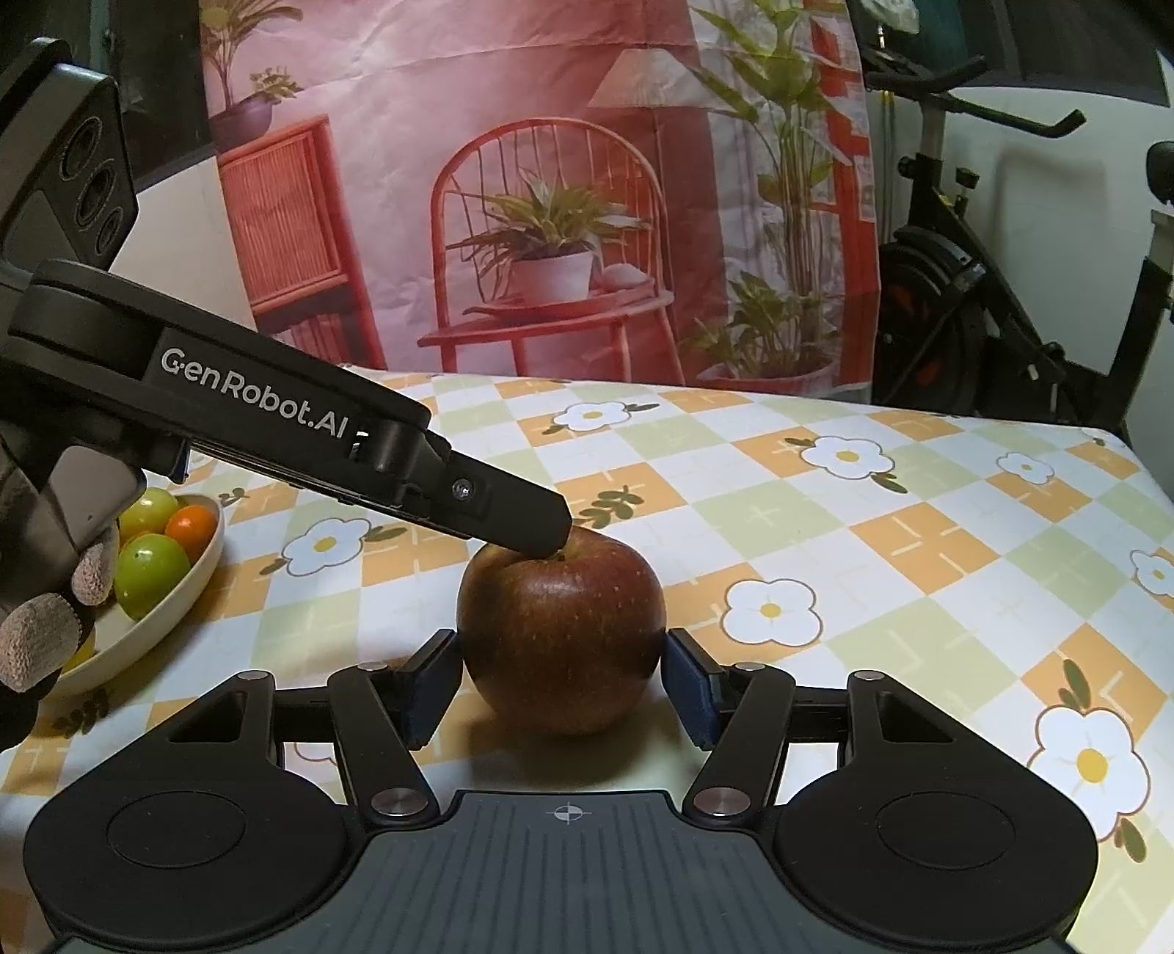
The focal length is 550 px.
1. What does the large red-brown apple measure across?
The large red-brown apple: about 51 millimeters.
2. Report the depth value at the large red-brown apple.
Its depth is about 119 millimeters.
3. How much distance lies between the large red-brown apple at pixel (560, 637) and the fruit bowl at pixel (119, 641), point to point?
Around 219 millimeters, point to point.
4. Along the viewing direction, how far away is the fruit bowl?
About 188 millimeters from the camera.
